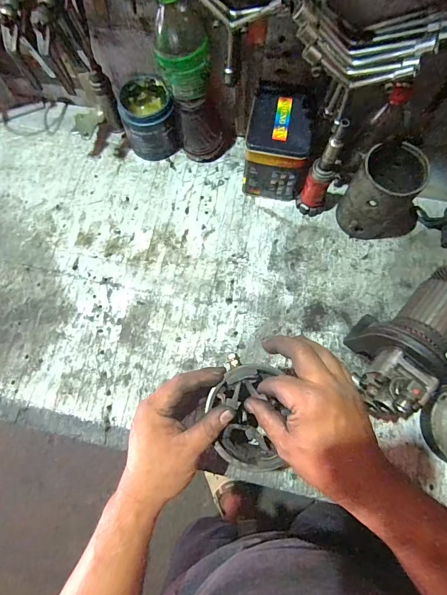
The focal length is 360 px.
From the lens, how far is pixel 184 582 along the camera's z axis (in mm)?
479

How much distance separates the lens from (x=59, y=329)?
1.849 feet

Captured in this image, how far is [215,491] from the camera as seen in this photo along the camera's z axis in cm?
122.7

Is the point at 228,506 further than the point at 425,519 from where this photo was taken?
Yes

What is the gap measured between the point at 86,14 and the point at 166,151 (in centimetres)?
21.7

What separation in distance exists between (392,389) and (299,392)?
16.3 centimetres

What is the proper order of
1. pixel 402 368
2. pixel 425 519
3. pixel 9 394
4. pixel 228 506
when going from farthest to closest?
pixel 228 506
pixel 9 394
pixel 402 368
pixel 425 519

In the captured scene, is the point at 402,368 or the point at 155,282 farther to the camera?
the point at 155,282

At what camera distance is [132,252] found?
606 millimetres

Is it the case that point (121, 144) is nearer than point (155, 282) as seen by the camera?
No

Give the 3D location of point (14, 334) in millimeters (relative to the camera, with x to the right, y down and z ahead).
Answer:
(-332, 58, 561)

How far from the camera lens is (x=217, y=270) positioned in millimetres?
596

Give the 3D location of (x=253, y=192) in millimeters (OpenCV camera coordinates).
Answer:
(52, -185, 627)

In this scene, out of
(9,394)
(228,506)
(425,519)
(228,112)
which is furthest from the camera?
(228,506)

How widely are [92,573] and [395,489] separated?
0.278 m

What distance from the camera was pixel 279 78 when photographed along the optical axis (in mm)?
529

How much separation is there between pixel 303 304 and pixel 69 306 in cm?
37.9

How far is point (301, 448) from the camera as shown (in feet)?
1.043

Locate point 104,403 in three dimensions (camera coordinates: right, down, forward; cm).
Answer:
(-17.8, 15.8, 53.1)

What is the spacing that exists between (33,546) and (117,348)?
43.86 inches

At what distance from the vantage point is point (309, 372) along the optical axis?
34.3 cm

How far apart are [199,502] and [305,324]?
102.9cm

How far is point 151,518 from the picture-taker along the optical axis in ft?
1.146
